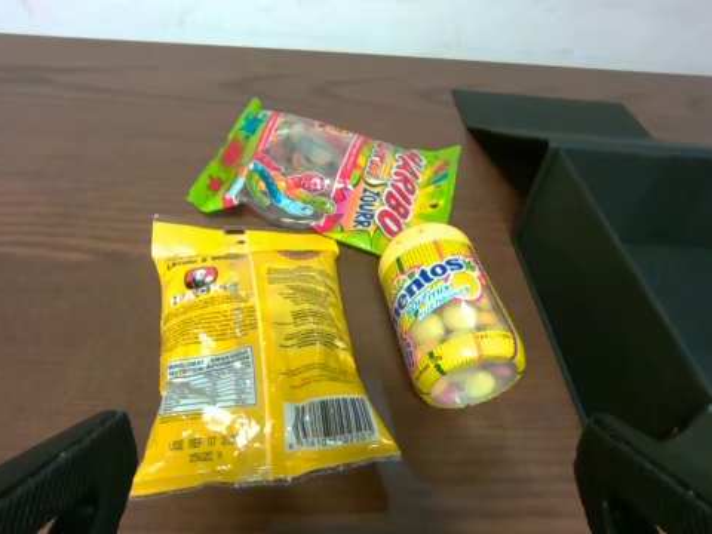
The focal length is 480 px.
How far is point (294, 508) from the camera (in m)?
0.21
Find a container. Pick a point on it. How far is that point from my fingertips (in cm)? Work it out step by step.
Where the fingertips would meet: at (349, 439), depth: about 9.5 cm
Container: at (462, 347), depth: about 21.8 cm
Ahead = object depth - fingertip depth = 21.8 - 9.5 = 12.3 cm
Right of the fingertips: about 5.0 cm
Down from the fingertips: about 0.2 cm
Straight-line distance = sqrt(ahead^2 + right^2 + down^2) = sqrt(12.3^2 + 5.0^2 + 0.2^2) = 13.3 cm
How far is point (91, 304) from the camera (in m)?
0.28
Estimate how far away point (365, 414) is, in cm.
21.7
